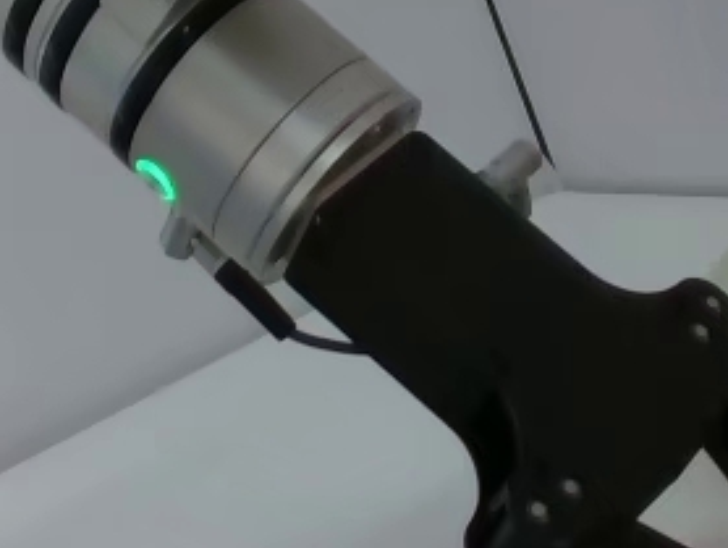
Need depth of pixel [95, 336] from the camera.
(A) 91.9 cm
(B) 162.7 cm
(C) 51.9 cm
A
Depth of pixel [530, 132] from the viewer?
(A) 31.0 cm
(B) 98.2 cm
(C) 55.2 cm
B
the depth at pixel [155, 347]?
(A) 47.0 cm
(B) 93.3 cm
B
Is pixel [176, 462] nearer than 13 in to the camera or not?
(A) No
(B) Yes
A
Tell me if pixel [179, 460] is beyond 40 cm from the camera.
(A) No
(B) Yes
B
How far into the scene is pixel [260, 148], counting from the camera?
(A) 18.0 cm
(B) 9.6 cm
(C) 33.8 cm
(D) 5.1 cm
C
